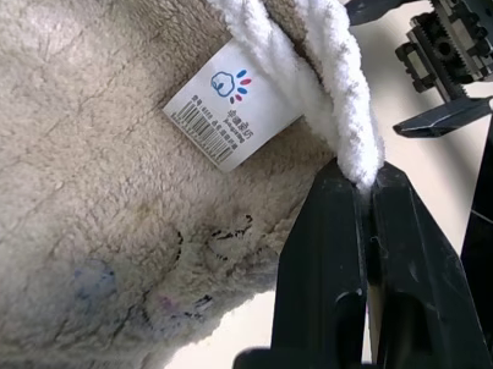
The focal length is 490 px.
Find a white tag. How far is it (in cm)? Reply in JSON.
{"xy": [229, 109], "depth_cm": 17.0}
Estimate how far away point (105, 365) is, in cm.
16.1
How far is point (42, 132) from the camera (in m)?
0.164
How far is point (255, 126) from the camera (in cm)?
17.0
